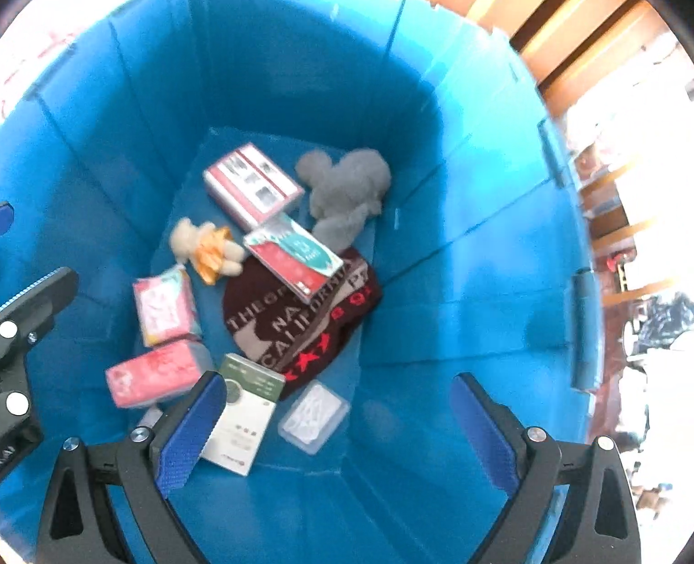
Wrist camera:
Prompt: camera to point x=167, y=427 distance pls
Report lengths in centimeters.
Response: Approximately 6.6 cm.

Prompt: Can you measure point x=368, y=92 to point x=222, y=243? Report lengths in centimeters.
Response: Approximately 27.8 cm.

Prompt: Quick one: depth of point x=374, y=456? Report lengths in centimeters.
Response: Approximately 26.8 cm.

